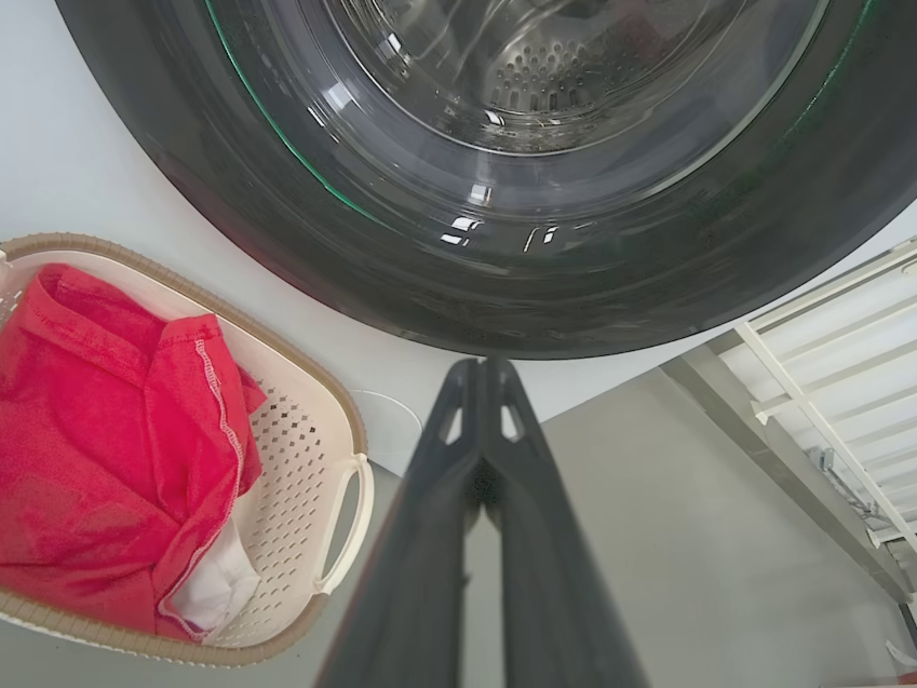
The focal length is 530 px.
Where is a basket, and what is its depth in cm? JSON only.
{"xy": [318, 429], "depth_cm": 45.9}
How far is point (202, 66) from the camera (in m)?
0.287
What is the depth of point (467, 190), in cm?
37.0
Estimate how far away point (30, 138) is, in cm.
36.0
